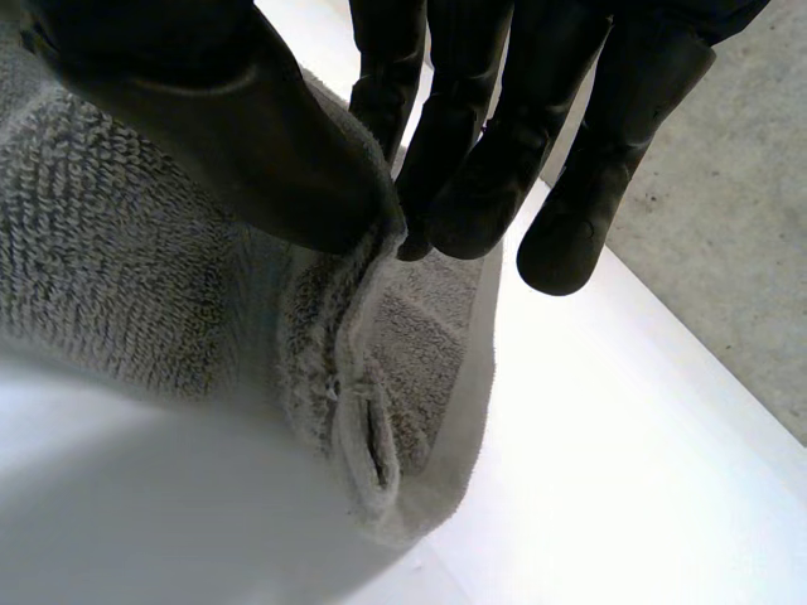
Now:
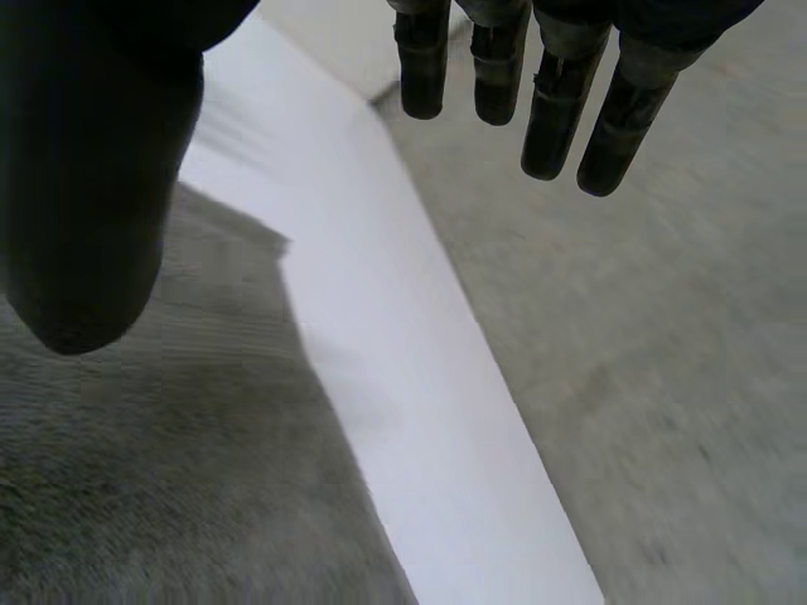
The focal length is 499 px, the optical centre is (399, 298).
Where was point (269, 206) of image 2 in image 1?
out of view
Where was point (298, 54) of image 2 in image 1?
out of view
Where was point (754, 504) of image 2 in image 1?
[718, 117]
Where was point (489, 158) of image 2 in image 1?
out of view
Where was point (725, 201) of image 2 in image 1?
out of view
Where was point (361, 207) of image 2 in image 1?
out of view
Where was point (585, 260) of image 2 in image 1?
out of view
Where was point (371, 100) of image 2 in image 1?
out of view
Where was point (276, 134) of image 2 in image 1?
out of view
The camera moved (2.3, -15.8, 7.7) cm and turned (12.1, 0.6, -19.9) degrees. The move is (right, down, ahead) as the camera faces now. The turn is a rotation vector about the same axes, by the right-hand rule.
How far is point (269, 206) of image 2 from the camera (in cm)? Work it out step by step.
Same point in image 1: out of view, so can't triangulate
Depth ≈ 42.3 cm
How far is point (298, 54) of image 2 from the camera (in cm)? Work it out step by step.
Same point in image 1: out of view, so can't triangulate
Depth ≈ 70.2 cm
